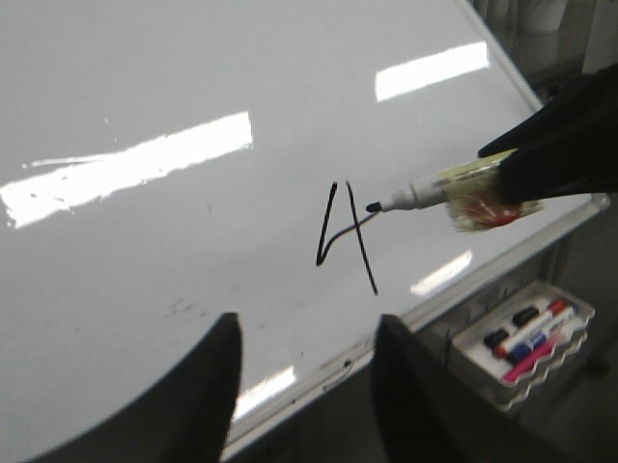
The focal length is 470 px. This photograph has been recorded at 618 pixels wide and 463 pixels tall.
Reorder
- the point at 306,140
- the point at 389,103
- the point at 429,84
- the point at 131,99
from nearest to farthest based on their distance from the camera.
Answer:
the point at 131,99 → the point at 306,140 → the point at 389,103 → the point at 429,84

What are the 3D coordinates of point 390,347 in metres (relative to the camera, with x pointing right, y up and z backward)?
(0.017, -0.028, -0.099)

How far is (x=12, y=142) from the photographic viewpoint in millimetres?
331

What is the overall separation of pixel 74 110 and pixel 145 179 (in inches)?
2.83

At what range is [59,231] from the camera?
1.059ft

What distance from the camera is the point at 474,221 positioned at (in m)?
0.24

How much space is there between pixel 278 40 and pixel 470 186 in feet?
0.98

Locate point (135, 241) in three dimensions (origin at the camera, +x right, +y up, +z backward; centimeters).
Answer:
(-12.4, -2.1, -34.1)

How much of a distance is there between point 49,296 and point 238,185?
0.510 feet

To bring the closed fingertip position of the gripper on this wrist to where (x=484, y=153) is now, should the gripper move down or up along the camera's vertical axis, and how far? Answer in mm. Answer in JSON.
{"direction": "up", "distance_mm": 64}

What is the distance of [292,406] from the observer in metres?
0.34

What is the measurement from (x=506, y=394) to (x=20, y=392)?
1.559ft

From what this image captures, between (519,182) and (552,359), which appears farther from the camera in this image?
(552,359)

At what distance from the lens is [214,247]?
36.3 centimetres

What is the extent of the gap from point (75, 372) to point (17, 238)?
9.4 centimetres

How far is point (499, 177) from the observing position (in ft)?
0.76

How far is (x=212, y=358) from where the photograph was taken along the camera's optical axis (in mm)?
88

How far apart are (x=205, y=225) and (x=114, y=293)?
0.265 feet

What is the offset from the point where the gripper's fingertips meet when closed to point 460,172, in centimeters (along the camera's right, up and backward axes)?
(7.4, 5.3, -11.7)

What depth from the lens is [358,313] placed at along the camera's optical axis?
1.286 ft

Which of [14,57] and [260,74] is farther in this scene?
[260,74]

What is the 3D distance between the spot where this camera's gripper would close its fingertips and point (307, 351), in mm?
256

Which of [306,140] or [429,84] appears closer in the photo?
[306,140]

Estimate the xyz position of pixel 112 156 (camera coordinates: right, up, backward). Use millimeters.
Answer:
(-146, 41, -355)

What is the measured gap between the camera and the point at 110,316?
317 millimetres

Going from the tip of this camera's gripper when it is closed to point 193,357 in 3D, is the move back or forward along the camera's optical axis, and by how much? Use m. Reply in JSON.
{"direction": "back", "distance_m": 0.027}

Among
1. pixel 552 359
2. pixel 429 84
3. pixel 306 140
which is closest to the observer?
pixel 306 140
